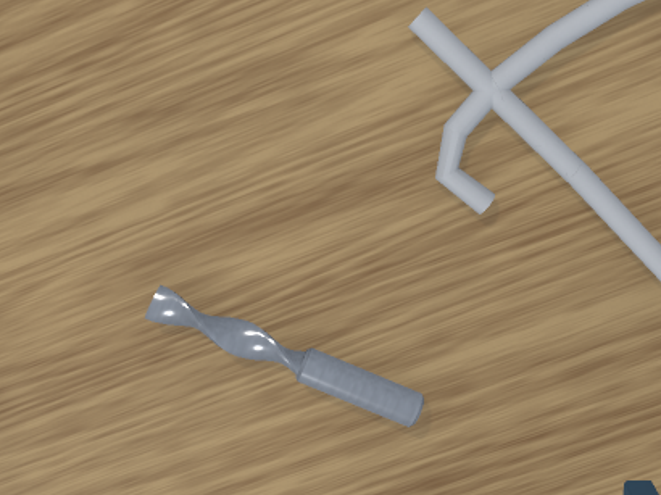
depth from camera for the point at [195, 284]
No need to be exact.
9 inches.
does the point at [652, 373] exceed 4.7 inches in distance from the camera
Yes.
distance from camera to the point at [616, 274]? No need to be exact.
8 inches.
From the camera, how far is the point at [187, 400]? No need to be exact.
9 inches.
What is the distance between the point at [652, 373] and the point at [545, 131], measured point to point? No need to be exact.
3 inches.
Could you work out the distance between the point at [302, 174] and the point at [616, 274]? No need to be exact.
3 inches.
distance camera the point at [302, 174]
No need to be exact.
8 inches.
